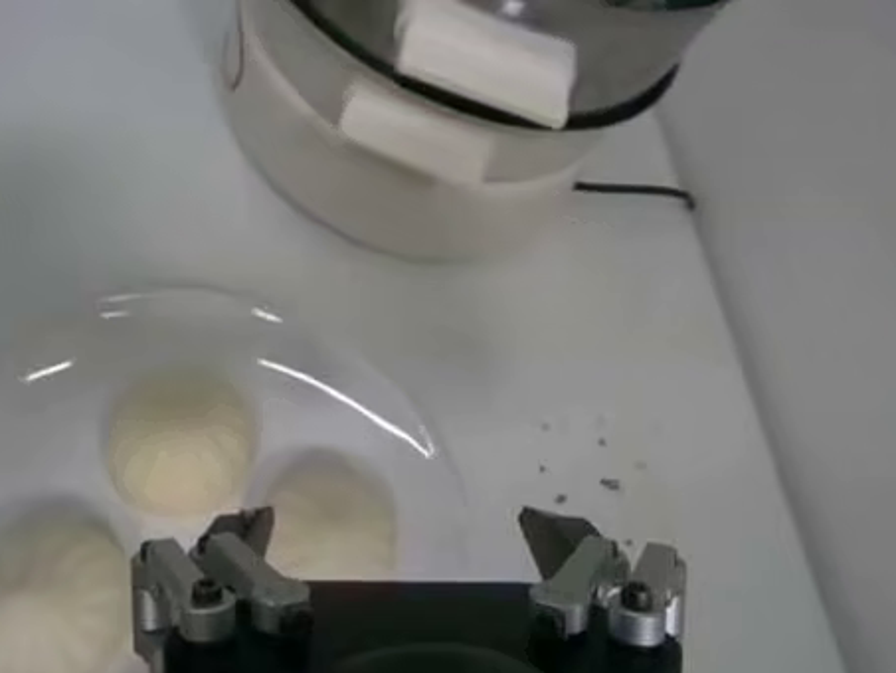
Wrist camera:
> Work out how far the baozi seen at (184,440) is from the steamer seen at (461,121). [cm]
22.4 cm
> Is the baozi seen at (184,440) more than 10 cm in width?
no
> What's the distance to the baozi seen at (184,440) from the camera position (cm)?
36.6 cm
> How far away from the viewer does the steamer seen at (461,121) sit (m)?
0.325 m
